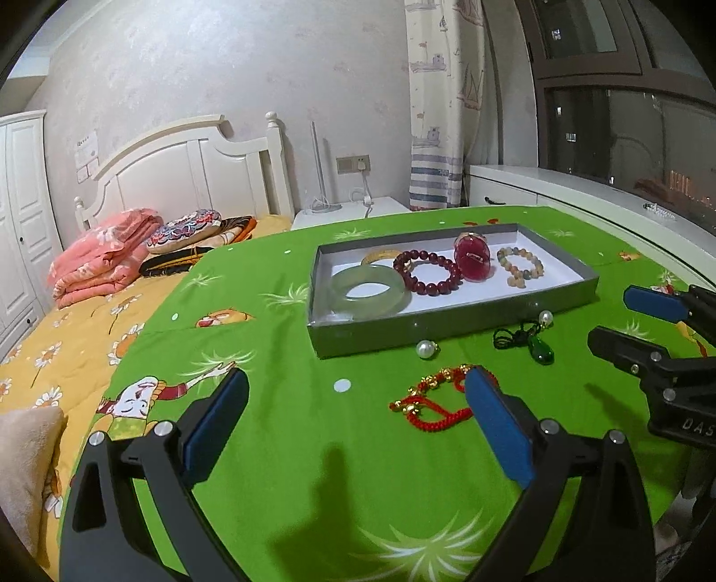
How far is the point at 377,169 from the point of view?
4.484ft

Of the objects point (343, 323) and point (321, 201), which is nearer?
point (343, 323)

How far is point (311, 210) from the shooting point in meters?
1.366

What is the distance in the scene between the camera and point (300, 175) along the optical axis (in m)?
1.330

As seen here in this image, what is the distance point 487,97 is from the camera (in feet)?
2.530

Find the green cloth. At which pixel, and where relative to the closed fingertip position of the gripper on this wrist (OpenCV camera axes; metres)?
[313, 448], offset (-0.026, 0.057, 0.016)

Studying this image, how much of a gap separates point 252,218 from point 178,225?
378 millimetres

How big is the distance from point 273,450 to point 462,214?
0.504m

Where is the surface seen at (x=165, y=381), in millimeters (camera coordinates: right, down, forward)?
(-176, 79, 201)

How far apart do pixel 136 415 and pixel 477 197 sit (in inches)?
42.60

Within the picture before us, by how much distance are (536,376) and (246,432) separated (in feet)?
0.674

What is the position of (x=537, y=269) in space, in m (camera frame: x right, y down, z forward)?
(0.208, -0.030, 0.270)

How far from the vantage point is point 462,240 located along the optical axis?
288 mm

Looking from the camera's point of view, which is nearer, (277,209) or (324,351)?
(324,351)

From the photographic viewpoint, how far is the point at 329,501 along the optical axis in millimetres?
116

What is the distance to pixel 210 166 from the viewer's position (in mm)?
1192

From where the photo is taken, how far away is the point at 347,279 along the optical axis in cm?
29.4

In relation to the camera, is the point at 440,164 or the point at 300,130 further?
the point at 300,130
